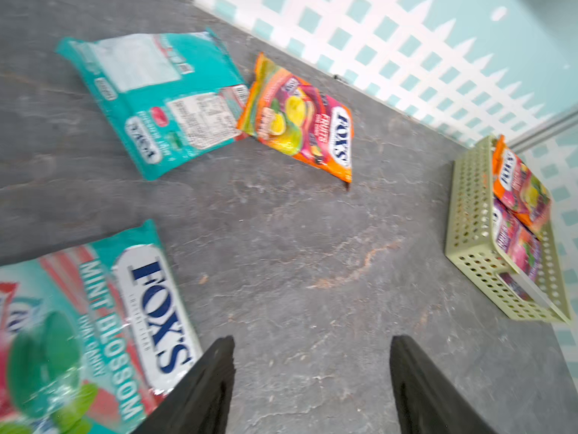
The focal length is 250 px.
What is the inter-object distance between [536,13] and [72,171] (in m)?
0.667

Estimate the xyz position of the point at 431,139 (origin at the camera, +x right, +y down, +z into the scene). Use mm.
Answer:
(317, -161, 531)

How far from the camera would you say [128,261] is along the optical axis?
0.196 m

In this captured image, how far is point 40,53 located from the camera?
0.782 ft

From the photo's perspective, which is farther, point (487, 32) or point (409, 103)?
point (409, 103)

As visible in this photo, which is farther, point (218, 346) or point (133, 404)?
point (133, 404)

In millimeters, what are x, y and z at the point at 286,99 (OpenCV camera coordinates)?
(-2, -146, 333)

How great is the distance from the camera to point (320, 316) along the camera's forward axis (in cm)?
27.1

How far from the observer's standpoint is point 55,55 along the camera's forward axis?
0.798 ft

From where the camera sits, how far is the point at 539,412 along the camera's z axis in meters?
0.386

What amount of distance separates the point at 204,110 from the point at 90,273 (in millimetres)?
168

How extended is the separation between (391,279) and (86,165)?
1.147ft

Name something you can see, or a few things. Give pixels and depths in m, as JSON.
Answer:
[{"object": "teal mint bag", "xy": [61, 335], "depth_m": 0.170}, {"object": "orange bag", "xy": [304, 123], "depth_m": 0.332}, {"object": "face-down teal bag", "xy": [162, 100], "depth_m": 0.246}, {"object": "pale yellow-green basket", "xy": [468, 225], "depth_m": 0.396}]

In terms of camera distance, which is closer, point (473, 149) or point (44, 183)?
point (44, 183)

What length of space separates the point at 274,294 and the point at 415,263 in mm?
233

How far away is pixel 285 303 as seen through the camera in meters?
0.259

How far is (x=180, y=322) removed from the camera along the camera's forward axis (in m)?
0.201

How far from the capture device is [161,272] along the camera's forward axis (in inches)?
8.03
